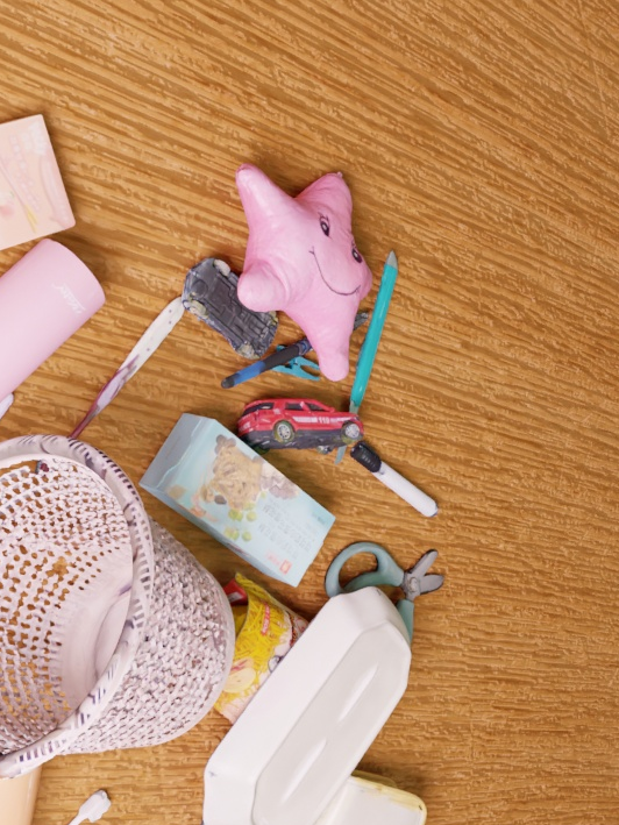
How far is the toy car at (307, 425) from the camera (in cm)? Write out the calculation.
Edge pixels: (236, 423), (363, 428)
Real size ≈ 11.3 cm
Apparent size = √((363 − 236)² + (428 − 423)²) = 127 px
Focal length ≈ 1070 px
Distance = focal length × real size / apparent size = 1070 × 11.3 / 127 = 95.2 cm
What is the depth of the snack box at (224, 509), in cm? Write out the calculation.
Edge pixels: (162, 443), (317, 553)
Real size ≈ 16.4 cm
Apparent size = √((317 − 162)² + (553 − 443)²) = 190 px
Distance = focal length × real size / apparent size = 1070 × 16.4 / 190 = 92.4 cm
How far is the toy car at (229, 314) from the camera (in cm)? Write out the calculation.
Edge pixels: (189, 269), (268, 349)
Real size ≈ 9.4 cm
Apparent size = √((268 − 189)² + (349 − 269)²) = 112 px
Distance = focal length × real size / apparent size = 1070 × 9.4 / 112 = 89.8 cm
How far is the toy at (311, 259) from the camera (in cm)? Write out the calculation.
Edge pixels: (326, 173), (331, 381)
Real size ≈ 17.8 cm
Apparent size = √((331 − 326)² + (381 − 173)²) = 208 px
Distance = focal length × real size / apparent size = 1070 × 17.8 / 208 = 91.6 cm
